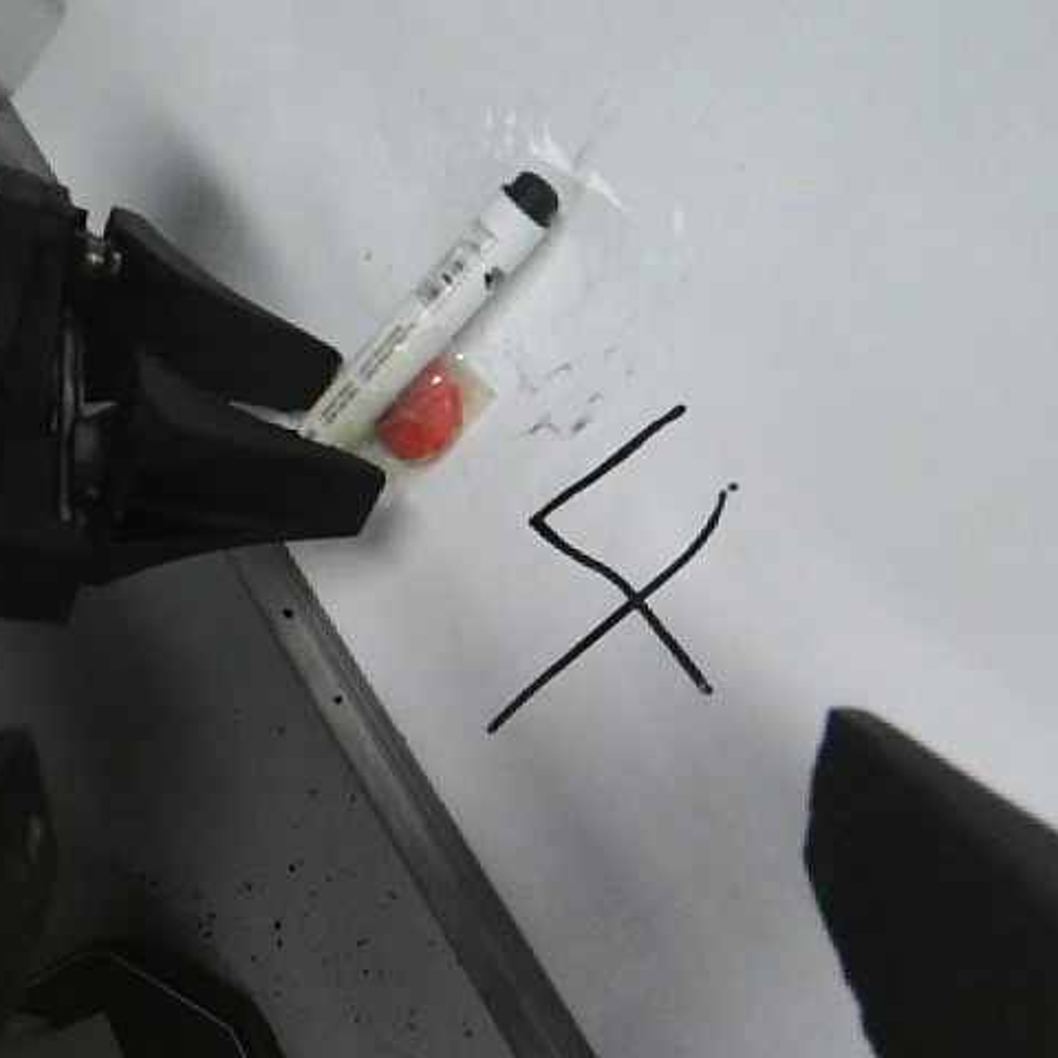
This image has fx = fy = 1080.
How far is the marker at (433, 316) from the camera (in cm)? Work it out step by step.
Real size ≈ 1.5 cm
Edges: (410, 295), (454, 335)
Apparent size = √((454 − 410)² + (335 − 295)²) = 59 px
Depth = focal length × real size / apparent size = 1080 × 1.5 / 59 = 27.5 cm
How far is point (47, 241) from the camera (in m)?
0.241
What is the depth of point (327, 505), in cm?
26.4
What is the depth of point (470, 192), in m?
0.295
